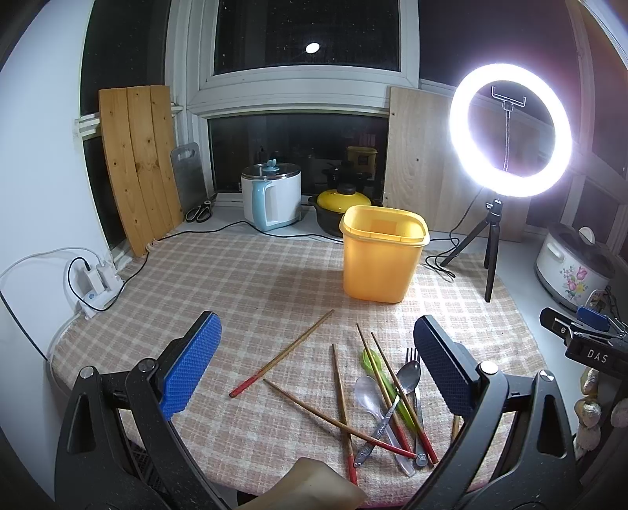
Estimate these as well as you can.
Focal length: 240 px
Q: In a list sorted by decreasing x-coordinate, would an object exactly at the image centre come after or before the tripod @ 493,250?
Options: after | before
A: after
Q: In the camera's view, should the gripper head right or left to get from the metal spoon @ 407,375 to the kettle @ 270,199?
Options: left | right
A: left
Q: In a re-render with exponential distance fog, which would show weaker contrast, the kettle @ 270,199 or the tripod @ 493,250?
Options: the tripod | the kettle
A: the kettle
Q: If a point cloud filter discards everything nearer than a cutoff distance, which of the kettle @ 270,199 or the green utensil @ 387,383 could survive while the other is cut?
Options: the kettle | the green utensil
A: the kettle
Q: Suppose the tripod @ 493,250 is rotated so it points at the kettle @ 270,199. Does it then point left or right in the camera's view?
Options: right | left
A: left
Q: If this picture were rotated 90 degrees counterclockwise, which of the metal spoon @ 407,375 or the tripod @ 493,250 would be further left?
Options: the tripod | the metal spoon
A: the tripod
